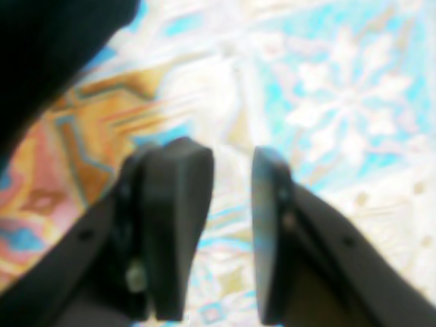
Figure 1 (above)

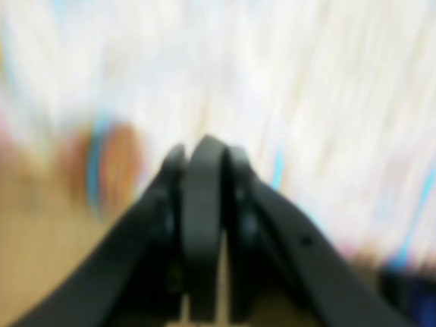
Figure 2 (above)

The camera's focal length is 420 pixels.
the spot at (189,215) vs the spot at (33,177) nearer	the spot at (189,215)
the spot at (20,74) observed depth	6 in
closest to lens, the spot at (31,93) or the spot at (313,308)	the spot at (313,308)
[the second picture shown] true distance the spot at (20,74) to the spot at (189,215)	4 in
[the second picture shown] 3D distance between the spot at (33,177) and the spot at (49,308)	5 in
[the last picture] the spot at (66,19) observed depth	6 in
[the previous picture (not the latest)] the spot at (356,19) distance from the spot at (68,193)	6 in
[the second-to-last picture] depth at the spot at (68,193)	7 in
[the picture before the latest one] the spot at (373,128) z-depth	8 in
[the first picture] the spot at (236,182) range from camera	8 in
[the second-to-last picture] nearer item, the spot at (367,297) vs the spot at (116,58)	the spot at (367,297)
